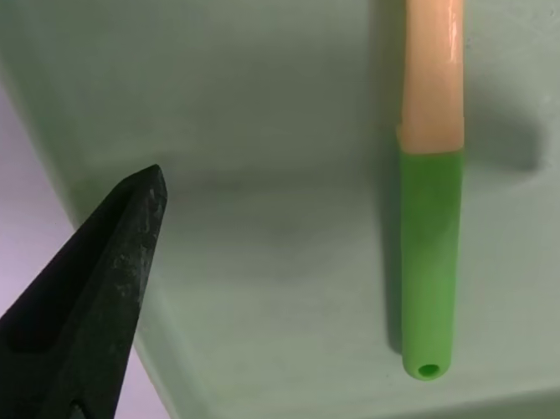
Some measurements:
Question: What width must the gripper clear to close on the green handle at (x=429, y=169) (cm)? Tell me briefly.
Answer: About 1.4 cm.

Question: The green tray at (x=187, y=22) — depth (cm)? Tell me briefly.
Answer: Approximately 11.5 cm.

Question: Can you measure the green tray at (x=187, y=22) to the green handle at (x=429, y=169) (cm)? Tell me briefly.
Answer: Approximately 6.1 cm.

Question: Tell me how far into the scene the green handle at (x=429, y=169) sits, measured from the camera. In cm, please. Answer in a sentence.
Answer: The green handle at (x=429, y=169) sits about 12.0 cm away.

